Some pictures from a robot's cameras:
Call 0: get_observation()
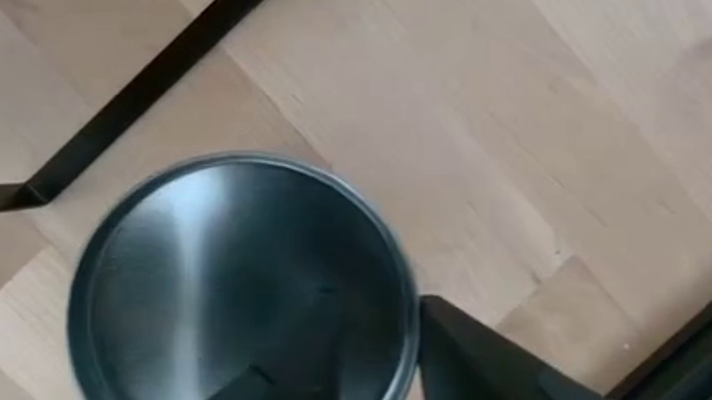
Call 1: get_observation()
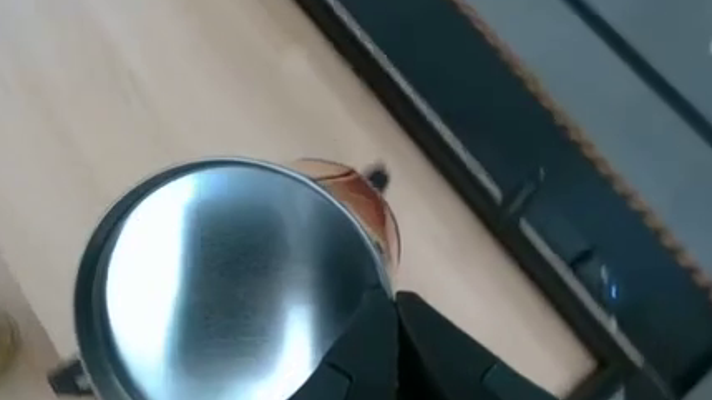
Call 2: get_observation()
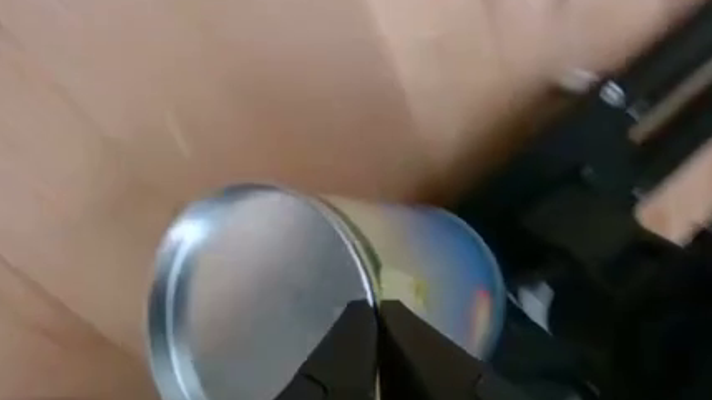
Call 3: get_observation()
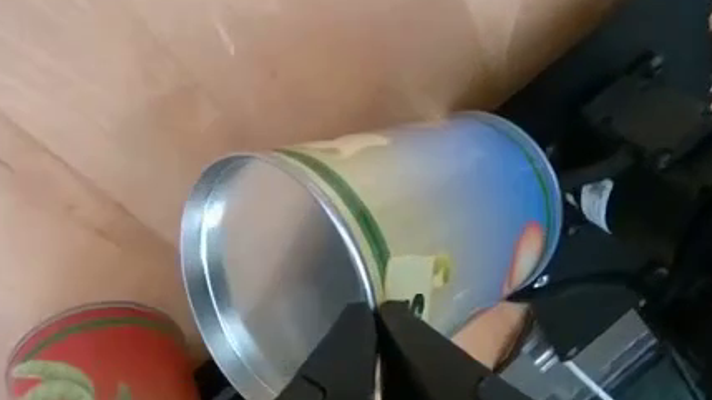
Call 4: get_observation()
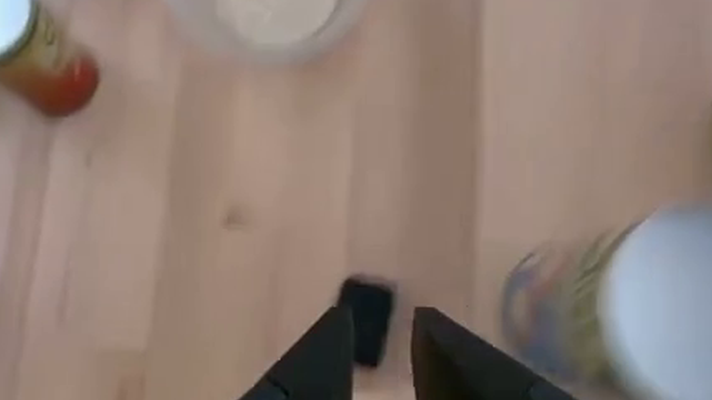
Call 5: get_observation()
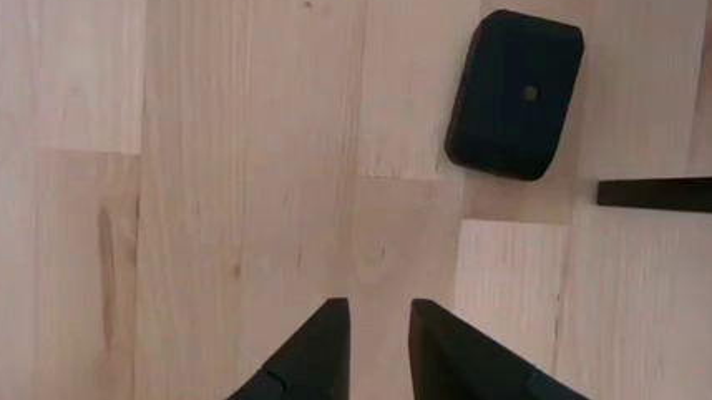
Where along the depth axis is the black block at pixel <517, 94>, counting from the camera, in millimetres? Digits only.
211
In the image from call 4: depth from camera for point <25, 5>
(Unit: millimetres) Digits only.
330
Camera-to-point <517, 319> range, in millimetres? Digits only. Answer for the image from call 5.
238
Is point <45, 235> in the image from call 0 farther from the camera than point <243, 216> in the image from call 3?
Yes.
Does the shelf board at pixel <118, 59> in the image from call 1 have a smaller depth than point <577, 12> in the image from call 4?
No.
